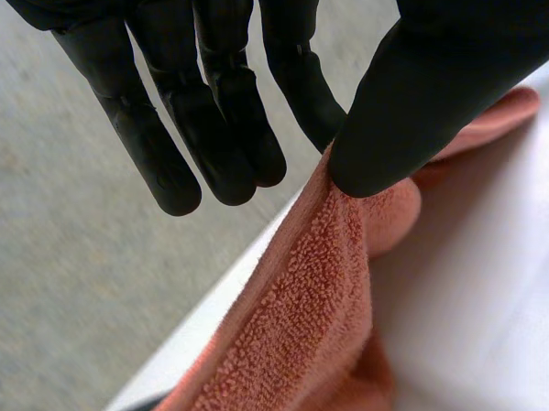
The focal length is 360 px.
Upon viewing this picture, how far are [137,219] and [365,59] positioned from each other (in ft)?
2.070

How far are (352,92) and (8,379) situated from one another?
0.863m

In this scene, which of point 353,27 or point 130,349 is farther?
point 353,27

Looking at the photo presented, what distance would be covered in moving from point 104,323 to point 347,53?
76.3 centimetres

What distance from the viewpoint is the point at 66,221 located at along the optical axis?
608 mm

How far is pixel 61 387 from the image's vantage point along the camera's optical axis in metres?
0.606

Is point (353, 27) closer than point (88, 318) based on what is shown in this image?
No

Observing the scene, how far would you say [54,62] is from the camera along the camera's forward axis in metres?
0.600

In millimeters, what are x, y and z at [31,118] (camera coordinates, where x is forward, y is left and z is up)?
(588, 399, 143)

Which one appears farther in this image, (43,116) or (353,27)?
(353,27)

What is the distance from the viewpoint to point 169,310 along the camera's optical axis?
674 millimetres

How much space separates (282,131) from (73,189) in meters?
0.414

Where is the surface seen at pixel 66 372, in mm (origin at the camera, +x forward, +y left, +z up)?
(609, 357, -286)

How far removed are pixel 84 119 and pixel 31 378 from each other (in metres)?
0.444

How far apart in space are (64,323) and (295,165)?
52.6cm

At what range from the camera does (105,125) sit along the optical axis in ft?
2.070

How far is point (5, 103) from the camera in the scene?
0.574 m

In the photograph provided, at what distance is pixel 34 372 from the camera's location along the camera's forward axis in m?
0.591

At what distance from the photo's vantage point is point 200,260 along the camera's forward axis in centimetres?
69.8

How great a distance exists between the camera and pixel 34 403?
59.1cm

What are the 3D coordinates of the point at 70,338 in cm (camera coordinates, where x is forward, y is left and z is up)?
(61.0, 35.1, -22.8)
